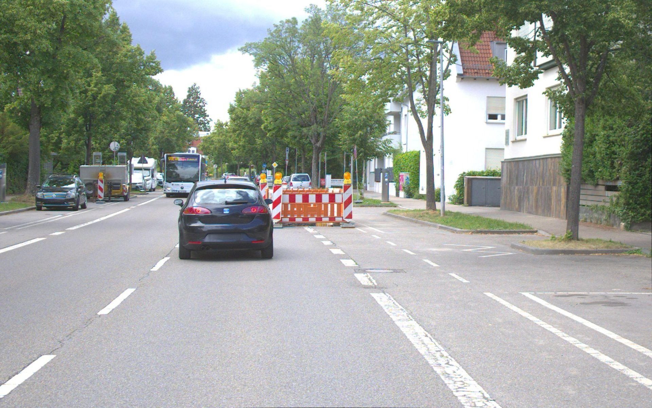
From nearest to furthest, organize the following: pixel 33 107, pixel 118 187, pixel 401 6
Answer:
pixel 401 6 → pixel 33 107 → pixel 118 187

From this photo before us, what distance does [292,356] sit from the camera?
32.7 feet

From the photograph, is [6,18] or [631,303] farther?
[6,18]

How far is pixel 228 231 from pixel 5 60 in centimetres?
1612

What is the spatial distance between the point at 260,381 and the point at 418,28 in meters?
35.2

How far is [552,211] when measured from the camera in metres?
39.3

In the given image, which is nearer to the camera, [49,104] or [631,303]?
[631,303]

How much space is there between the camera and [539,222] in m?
35.4

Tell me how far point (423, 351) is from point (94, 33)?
5154cm

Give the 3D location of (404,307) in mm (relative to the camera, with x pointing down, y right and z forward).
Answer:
(1267, 965, 13843)

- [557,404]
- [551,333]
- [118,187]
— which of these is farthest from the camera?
[118,187]

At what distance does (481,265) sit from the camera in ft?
66.4

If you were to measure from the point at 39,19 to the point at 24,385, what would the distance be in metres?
29.1

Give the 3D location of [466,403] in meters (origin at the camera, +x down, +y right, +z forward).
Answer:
(1.39, 0.98, 7.98)

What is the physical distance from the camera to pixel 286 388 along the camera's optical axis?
857 centimetres

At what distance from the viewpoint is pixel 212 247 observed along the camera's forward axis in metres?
20.0

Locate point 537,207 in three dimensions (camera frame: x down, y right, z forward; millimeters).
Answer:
(278, 7595, 41452)

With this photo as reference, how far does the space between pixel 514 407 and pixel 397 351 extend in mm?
2604

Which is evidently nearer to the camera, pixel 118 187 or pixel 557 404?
pixel 557 404

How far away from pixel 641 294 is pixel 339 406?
8784 mm

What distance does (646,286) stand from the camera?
16607 mm

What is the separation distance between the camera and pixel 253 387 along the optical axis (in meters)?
8.47

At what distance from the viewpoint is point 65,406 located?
7.76 metres
